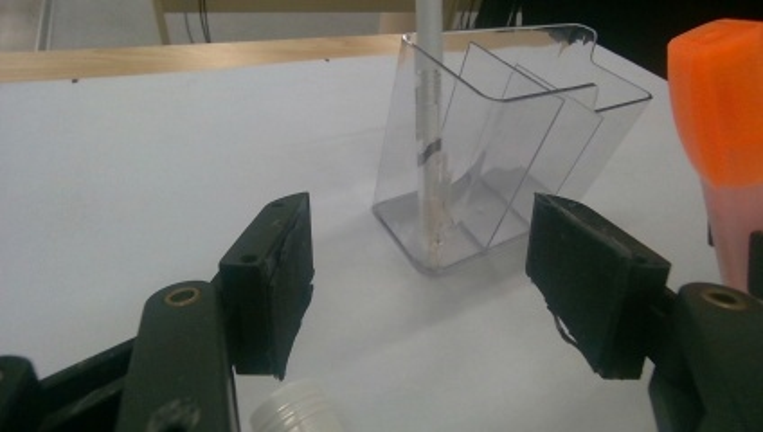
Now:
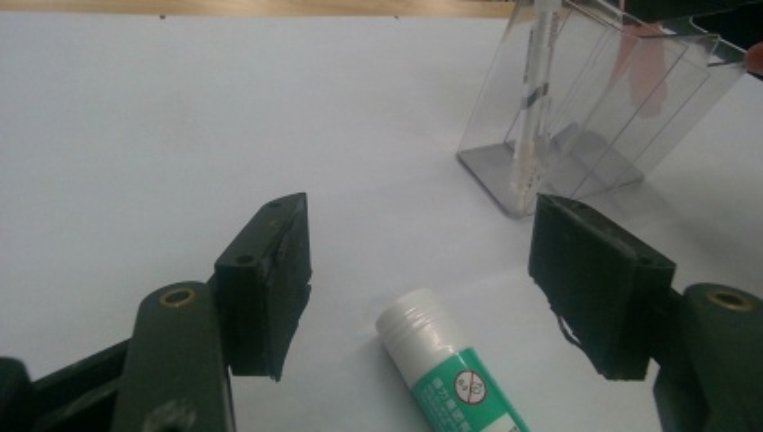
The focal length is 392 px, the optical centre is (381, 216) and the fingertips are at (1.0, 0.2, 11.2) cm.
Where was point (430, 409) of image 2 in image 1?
out of view
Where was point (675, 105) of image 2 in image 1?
[575, 149]
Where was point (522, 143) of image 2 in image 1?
[425, 199]
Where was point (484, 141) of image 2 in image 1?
[399, 190]
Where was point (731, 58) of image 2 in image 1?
[619, 103]
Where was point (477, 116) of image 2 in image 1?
[385, 169]
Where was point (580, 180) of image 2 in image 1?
[497, 222]
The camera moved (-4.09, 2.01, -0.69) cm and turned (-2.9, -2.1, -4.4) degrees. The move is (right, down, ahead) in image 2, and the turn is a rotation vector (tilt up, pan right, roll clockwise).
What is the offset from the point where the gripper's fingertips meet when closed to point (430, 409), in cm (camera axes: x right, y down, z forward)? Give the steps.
Same point in image 1: out of view, so can't triangulate
Estimated depth: about 12.3 cm
Right of the camera = (x - centre x) * depth / focal length = (430 - 381) * 12.3 / 392 = 1.5 cm
Down from the camera = (y - centre y) * depth / focal length = (409 - 216) * 12.3 / 392 = 6.1 cm
Offset = (right, down, depth) - fingertips = (1.5, 6.1, 12.3) - (1.0, 0.2, 11.2) = (0.5, 5.9, 1.1) cm
Between the fingers? no
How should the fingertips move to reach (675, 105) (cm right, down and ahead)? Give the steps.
Same point in image 1: (575, 149)
Lens distortion: small
With the camera's turn undone = (575, 149) rotated by (2.9, 2.1, 4.4) degrees = (601, 143)
Shift in x = 601 - 675 = -74 px
Pixels from centre = 601 - 381 = 220 px
Depth = (focal length * move right - pixels from centre * move ahead) / shift = (392 * (-4.09) - 220 * (-0.69)) / (-74) = (-1603.28 - (-151.8)) / (-74) = -1451.48 / (-74) = 19.6 cm
Right of the camera: about 14.9 cm
Down from the camera: about -5.6 cm
Offset = (right, down, depth) - fingertips = (14.9, -5.6, 19.6) - (1.0, 0.2, 11.2) = (13.9, -5.8, 8.4) cm
Between the fingers? no
